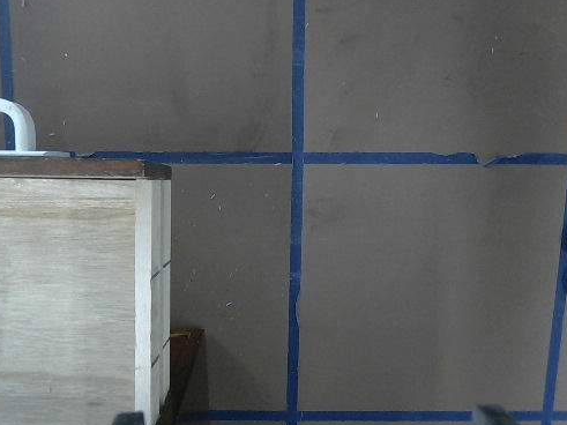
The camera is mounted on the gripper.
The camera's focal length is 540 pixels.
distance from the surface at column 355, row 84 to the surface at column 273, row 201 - 12.0 centimetres
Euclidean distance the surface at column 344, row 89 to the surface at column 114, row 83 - 19.2 centimetres
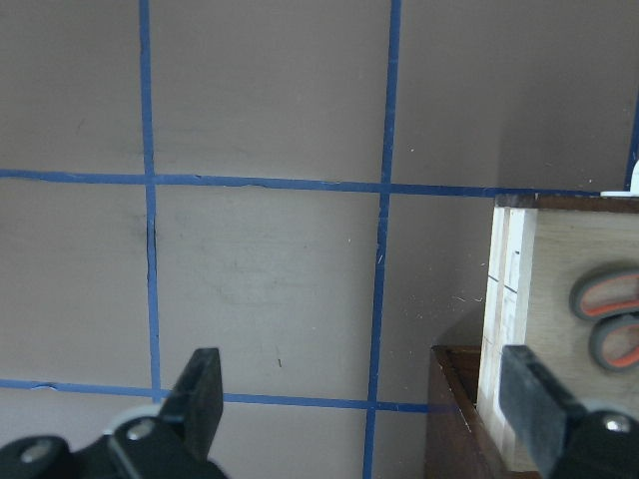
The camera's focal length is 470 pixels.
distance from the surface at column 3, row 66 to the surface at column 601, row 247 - 56.9 centimetres
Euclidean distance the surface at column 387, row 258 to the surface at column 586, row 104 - 24.2 centimetres
